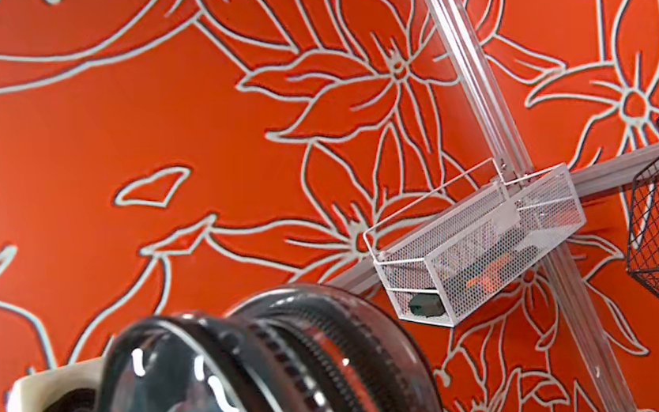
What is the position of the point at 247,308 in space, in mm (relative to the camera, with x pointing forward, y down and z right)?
(122, 22, -17)

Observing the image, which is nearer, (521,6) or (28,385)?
(28,385)

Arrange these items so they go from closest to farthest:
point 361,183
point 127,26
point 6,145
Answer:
point 6,145 → point 127,26 → point 361,183

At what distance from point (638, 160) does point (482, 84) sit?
0.891 ft

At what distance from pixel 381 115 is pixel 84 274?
41.6cm

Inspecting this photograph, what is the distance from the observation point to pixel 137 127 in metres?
0.671

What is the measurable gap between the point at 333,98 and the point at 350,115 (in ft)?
0.104

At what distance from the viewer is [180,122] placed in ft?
2.254

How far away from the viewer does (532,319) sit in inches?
31.81

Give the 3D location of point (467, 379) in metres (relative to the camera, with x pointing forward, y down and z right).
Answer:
(0.754, 0.242, 0.209)

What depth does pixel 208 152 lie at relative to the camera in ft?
2.270

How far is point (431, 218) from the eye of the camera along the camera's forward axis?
0.773m

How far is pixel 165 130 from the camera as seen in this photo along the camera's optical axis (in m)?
0.681

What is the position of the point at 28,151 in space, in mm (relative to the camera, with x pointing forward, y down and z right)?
(635, -49, -309)

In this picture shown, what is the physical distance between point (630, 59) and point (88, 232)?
64.7cm

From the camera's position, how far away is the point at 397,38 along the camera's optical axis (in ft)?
2.650

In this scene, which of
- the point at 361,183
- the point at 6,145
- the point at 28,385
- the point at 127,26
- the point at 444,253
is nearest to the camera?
the point at 28,385

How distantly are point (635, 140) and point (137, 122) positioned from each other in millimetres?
603

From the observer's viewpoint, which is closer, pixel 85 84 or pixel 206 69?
pixel 85 84

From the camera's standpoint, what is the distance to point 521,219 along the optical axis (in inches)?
25.89

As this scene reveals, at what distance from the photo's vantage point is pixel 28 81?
2.123ft

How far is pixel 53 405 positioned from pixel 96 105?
1.777 feet

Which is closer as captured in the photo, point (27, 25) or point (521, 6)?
point (27, 25)
